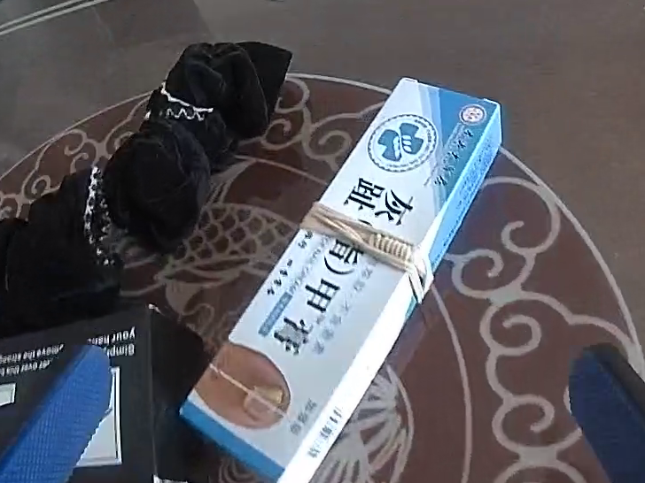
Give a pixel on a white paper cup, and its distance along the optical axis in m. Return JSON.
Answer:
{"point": null, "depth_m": null}
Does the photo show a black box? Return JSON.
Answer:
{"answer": true}
